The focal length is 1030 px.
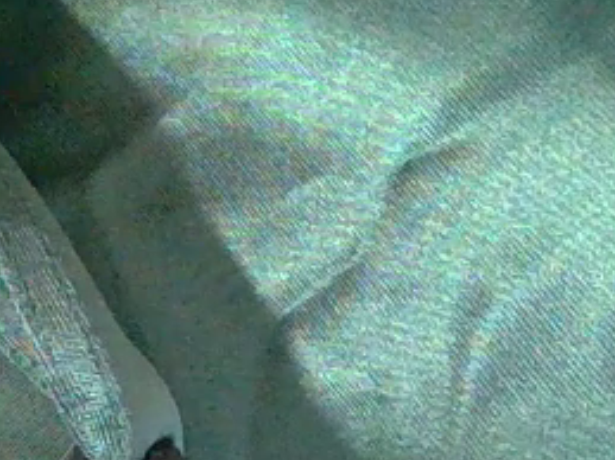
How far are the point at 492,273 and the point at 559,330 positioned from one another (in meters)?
0.01

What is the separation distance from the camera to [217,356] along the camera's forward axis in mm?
158

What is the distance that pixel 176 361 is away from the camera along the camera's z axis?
0.16m

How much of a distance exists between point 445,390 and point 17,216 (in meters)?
0.07

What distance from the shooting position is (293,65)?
0.16m

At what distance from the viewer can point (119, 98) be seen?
0.547 feet

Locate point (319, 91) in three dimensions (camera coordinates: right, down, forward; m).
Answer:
(0.001, -0.020, 0.159)

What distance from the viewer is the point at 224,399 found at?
0.515 ft

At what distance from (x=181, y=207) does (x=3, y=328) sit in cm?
3.6

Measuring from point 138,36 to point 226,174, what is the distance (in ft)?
0.09

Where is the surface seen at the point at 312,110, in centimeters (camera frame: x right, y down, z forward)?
(0.0, -1.8, 15.9)

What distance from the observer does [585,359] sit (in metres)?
0.15

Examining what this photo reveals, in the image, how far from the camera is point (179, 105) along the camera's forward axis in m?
0.16

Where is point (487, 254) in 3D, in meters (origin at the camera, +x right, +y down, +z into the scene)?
(0.025, 0.004, 0.154)

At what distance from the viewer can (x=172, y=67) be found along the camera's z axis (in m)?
0.17

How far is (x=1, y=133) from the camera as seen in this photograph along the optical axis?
0.17m
